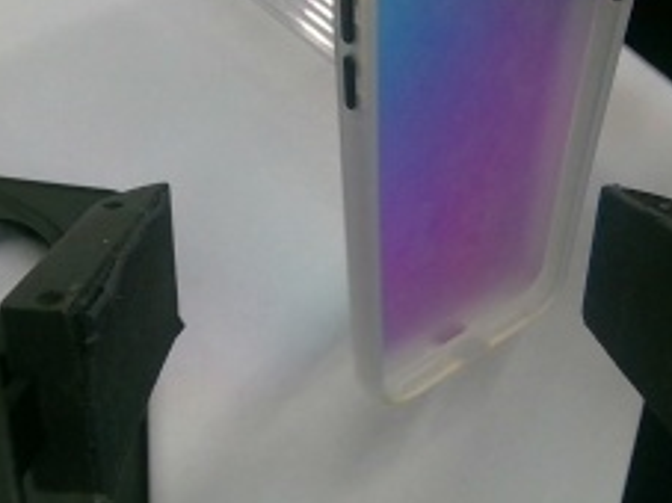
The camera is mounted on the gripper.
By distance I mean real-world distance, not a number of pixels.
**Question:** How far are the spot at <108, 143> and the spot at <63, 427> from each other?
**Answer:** Roughly 178 mm.

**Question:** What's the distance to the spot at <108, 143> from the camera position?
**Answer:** That's 229 mm.

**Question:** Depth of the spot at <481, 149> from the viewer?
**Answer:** Close to 158 mm.

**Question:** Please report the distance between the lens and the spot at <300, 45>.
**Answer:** Its depth is about 305 mm.

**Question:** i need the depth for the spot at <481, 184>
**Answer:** Somewhere near 166 mm.

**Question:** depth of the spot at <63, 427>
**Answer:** Somewhere near 70 mm.

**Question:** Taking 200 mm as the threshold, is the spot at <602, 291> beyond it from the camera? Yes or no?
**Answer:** No.

